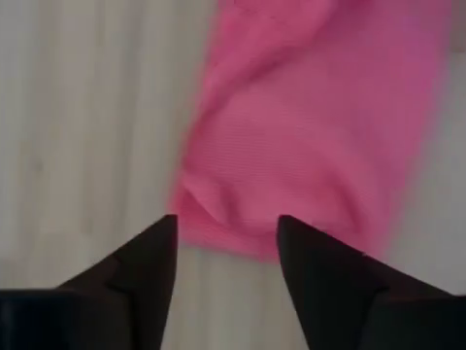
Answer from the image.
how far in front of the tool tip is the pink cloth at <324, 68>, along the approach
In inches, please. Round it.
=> Roughly 4 in.
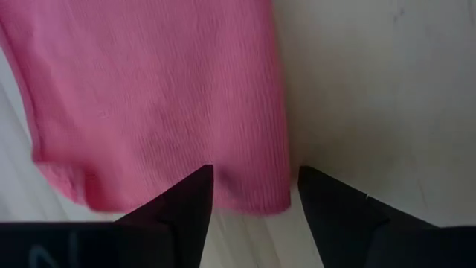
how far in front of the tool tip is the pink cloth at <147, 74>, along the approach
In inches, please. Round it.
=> Roughly 1 in.
